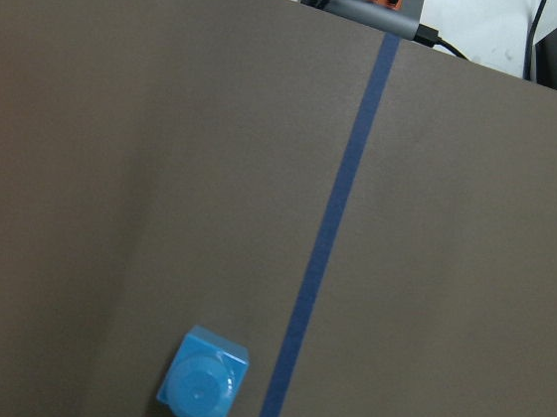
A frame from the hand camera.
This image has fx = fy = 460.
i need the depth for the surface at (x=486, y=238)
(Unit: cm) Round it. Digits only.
27
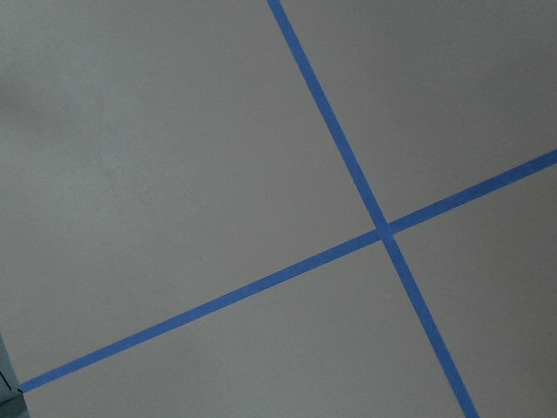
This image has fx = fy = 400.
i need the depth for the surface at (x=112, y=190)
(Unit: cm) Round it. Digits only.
39
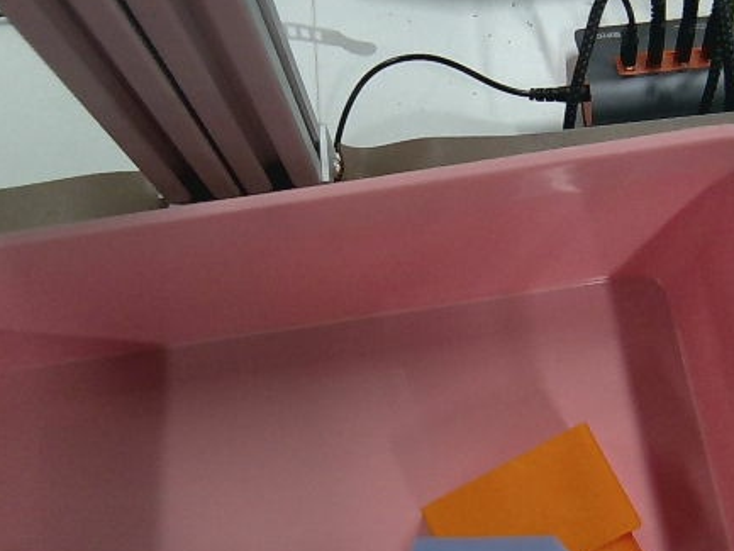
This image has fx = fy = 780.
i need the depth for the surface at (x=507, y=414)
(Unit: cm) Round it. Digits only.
29
